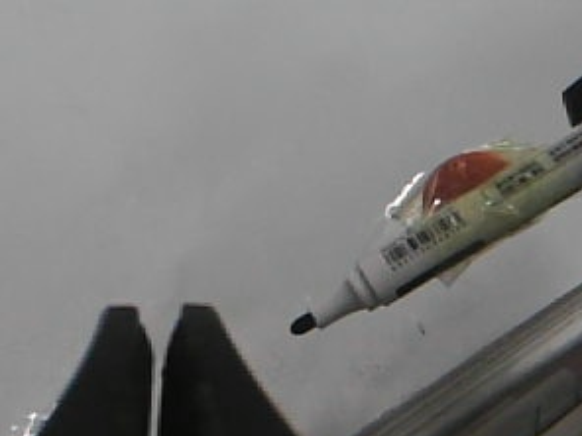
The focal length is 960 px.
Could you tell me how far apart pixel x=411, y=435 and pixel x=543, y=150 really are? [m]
Best guess: 0.152 m.
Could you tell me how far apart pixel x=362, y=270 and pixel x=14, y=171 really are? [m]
Best guess: 0.132 m.
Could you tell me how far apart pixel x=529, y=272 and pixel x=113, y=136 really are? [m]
Best guess: 0.200 m.
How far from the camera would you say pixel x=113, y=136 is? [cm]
I'd estimate 35.9 cm.
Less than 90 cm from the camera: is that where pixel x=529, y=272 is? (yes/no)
Yes
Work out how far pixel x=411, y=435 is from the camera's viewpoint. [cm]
Approximately 39.4 cm.
